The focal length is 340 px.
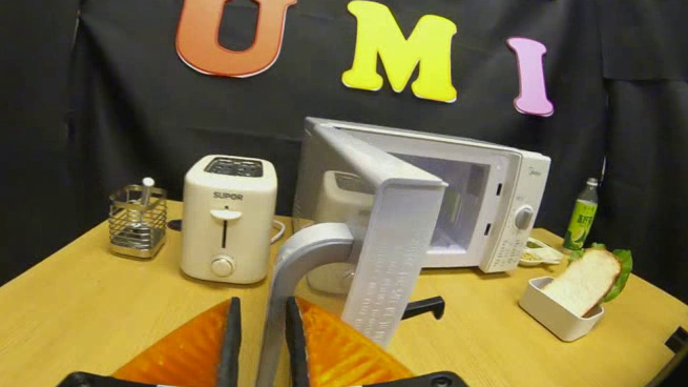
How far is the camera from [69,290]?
274 mm

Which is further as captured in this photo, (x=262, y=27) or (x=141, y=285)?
(x=262, y=27)

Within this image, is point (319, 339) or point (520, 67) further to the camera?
point (520, 67)

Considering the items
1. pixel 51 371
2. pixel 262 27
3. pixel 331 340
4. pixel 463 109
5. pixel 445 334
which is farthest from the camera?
pixel 463 109

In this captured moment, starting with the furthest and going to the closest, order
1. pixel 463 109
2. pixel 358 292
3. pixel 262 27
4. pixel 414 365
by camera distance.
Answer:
pixel 463 109, pixel 262 27, pixel 414 365, pixel 358 292

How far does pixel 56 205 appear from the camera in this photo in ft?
1.965

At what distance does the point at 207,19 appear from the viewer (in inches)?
26.28

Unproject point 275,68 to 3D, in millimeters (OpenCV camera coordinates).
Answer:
(-158, -344, 753)

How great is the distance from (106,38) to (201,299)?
2.403 feet

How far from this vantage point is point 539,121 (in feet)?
3.096

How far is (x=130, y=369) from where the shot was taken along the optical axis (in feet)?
0.240

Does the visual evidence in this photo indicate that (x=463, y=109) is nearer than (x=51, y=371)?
No

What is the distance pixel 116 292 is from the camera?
1.015 feet

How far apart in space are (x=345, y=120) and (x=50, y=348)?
79.2cm

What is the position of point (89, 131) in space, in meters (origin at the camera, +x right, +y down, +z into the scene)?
(-0.621, -0.161, 0.642)

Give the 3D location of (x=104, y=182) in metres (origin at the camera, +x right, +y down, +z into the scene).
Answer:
(-0.594, -0.017, 0.688)

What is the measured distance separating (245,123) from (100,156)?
386mm

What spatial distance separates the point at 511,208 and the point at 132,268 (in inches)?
22.48

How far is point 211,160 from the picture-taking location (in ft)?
1.555

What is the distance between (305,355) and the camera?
10.0 centimetres

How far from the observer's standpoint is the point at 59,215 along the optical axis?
61.4 cm

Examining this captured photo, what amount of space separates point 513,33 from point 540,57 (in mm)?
132

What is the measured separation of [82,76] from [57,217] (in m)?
0.414
